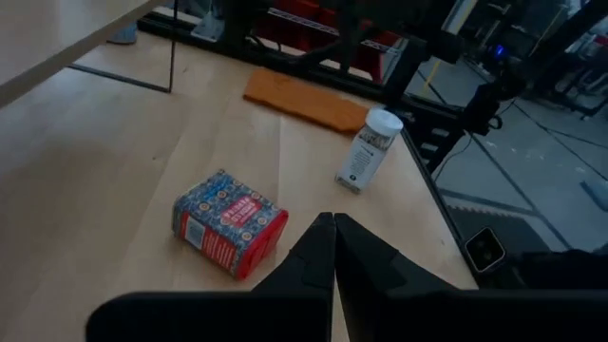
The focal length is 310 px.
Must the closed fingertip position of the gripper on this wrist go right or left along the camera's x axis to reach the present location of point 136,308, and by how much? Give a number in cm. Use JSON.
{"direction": "left", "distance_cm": 3.0}

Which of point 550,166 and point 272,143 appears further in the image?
point 550,166

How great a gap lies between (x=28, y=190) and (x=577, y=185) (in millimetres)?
3736

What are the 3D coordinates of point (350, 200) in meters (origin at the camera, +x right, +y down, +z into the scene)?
(0.057, 0.035, 0.401)

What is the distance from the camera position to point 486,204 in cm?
202.1

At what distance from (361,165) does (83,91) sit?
14.57 inches

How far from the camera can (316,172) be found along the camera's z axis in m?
0.425

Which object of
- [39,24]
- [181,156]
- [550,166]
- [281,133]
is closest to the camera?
[39,24]

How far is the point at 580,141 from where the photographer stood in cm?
368.1

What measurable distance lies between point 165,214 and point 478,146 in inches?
116.24

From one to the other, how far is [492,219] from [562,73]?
130.07 inches

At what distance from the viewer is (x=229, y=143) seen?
40.9cm

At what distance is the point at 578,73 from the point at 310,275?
5238mm

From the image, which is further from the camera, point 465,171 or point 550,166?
point 550,166

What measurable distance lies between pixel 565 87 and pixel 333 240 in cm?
522.0

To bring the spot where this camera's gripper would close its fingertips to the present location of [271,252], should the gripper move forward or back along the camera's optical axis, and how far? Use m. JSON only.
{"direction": "forward", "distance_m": 0.192}

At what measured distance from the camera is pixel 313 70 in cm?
65.0

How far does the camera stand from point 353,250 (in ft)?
0.250

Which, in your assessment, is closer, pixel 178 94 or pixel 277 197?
pixel 277 197

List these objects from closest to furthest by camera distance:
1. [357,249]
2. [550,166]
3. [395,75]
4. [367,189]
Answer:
[357,249] → [367,189] → [395,75] → [550,166]

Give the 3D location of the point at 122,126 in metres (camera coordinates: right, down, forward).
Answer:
(-0.220, -0.056, 0.365)

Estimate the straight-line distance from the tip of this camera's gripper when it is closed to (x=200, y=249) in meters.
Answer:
0.195

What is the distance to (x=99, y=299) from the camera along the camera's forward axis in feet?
0.726

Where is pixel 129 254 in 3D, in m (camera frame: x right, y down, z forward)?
(-0.147, 0.067, 0.254)

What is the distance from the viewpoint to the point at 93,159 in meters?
0.316

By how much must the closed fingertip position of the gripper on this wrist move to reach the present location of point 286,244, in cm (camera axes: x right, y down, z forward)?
(-3.0, 5.3, 20.5)

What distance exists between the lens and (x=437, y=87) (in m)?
3.352
